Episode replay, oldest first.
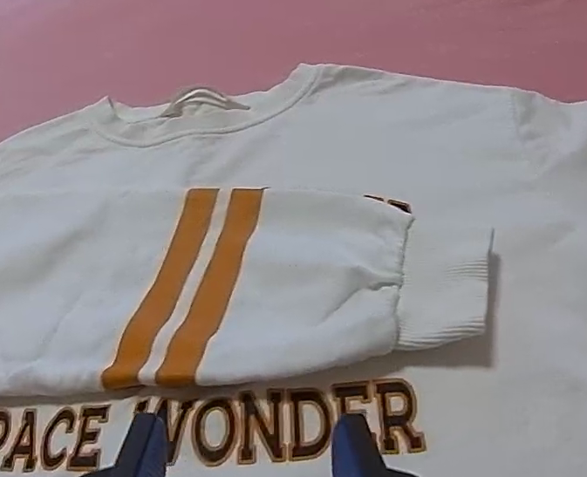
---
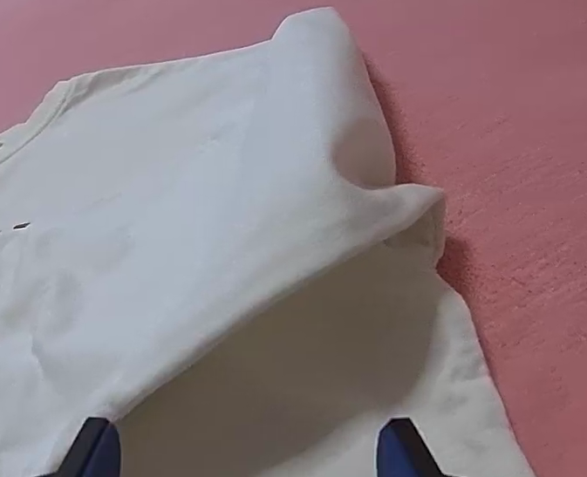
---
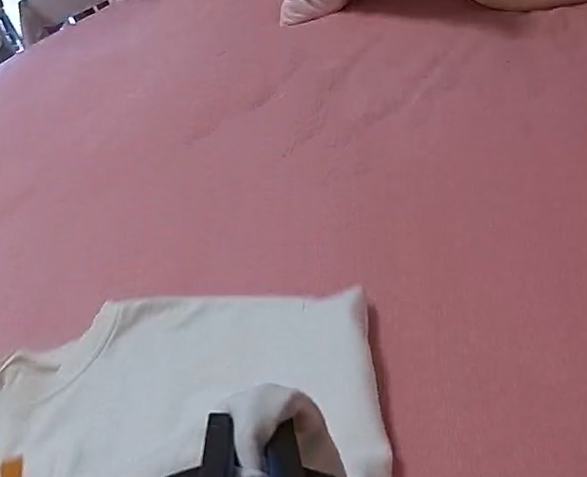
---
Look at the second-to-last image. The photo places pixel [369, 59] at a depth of 30.3 cm.
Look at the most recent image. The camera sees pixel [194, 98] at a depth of 66.5 cm.
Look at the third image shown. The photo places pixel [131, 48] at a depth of 93.1 cm.
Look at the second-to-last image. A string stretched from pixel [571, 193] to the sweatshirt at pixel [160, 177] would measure 19.1 cm.
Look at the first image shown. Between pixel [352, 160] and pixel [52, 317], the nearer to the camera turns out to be pixel [52, 317].
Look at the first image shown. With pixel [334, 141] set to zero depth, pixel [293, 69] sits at 7.9 cm.
